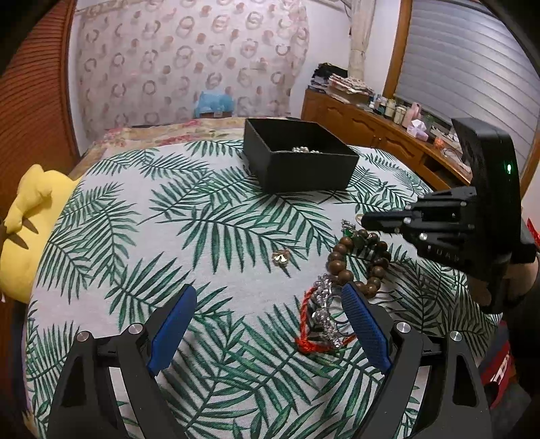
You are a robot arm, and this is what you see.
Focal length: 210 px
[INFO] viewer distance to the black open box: 22.5 cm.
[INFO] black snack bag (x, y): Not found.
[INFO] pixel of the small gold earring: 281,257
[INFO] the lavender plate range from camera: No lavender plate in view.
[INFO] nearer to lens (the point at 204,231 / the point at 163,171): The point at 204,231.
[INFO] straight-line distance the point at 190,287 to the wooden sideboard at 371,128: 164.0 cm.
